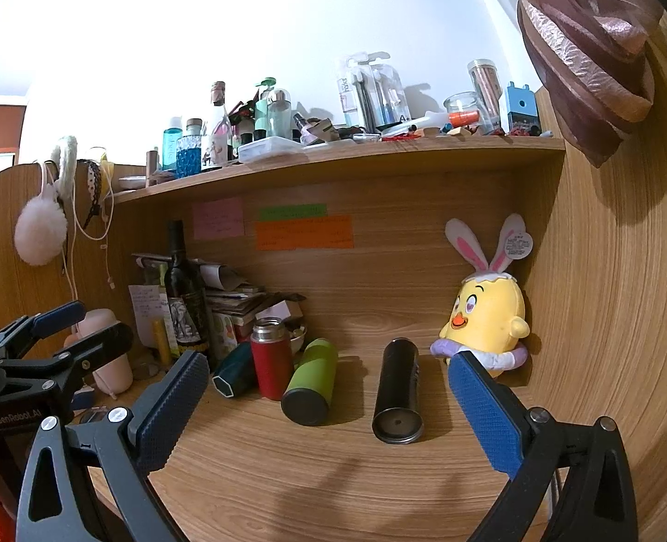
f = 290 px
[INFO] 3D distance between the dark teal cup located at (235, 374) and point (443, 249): 42.8 cm
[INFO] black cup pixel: (397, 392)
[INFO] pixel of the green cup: (312, 383)
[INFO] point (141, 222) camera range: 55.2 cm
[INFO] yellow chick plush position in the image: (487, 323)
